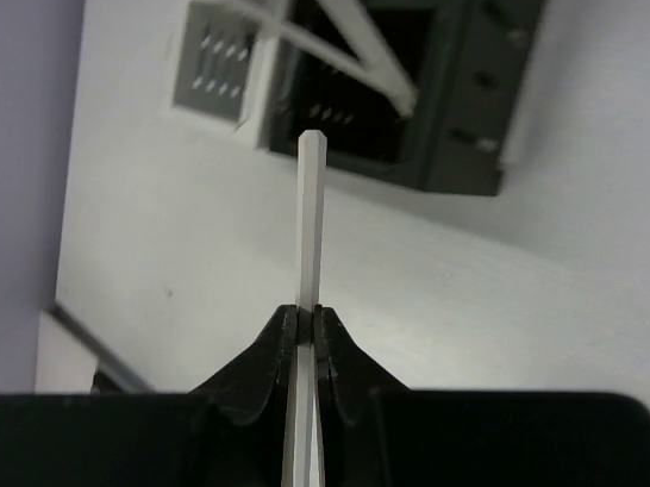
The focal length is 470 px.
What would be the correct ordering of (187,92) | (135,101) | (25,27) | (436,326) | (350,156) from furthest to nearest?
(25,27)
(135,101)
(436,326)
(187,92)
(350,156)

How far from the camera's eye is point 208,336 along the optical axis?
53.1 cm

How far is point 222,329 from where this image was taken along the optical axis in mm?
517

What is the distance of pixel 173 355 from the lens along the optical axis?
1.882 ft

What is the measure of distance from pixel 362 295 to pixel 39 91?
1.942ft

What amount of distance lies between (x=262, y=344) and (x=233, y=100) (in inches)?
11.42

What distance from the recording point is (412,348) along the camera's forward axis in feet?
1.258

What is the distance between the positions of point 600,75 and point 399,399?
328mm

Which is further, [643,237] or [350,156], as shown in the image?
[643,237]

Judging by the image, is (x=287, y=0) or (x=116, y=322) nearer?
(x=287, y=0)

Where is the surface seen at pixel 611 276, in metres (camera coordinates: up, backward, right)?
(-0.021, -0.301, 0.180)

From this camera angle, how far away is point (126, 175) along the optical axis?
0.607 meters

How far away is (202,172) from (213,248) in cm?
8.6

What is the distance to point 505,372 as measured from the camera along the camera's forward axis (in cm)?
34.2

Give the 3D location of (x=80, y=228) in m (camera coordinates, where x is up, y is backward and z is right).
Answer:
(0.023, -0.688, -0.368)

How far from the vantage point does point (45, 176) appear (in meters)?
0.717

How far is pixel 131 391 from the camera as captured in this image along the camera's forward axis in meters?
0.626

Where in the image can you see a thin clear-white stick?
(310, 228)

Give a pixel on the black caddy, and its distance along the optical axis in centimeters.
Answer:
(464, 73), 23.6 centimeters
